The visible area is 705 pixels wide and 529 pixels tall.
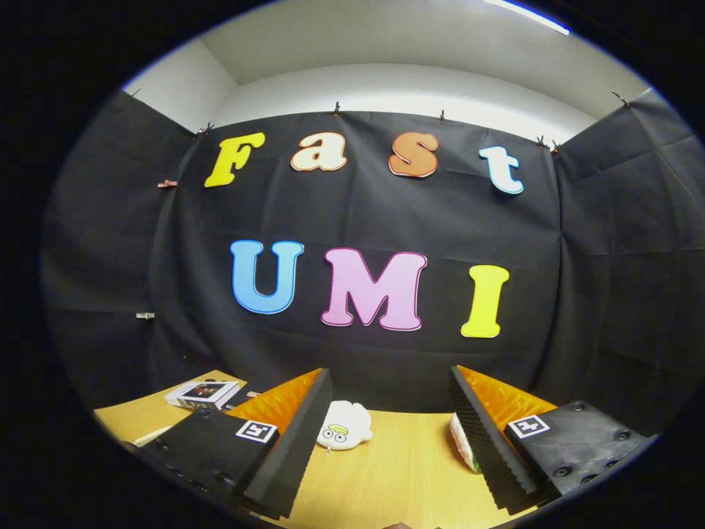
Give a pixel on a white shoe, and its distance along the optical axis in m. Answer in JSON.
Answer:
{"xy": [345, 426], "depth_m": 0.490}

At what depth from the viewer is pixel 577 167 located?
2.092ft

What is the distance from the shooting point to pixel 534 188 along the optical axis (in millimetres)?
806

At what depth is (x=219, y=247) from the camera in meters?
0.974

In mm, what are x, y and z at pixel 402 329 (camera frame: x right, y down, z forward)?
(180, 275, 842)

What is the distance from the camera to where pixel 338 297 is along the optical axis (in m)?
0.882

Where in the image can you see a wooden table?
[400,470]

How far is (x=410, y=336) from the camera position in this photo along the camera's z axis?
2.746 feet

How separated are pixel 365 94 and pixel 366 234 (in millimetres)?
920

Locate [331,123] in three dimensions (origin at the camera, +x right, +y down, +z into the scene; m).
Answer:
(-0.130, -0.759, 0.956)

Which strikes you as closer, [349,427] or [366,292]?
[349,427]

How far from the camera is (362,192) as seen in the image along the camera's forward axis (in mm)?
899

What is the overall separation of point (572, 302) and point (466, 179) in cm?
75.3

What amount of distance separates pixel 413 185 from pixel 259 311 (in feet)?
2.765

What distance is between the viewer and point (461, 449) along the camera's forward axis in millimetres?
370

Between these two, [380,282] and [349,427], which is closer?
[349,427]

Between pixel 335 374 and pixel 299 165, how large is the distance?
99.8 centimetres

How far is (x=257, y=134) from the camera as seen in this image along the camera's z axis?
99.7 centimetres
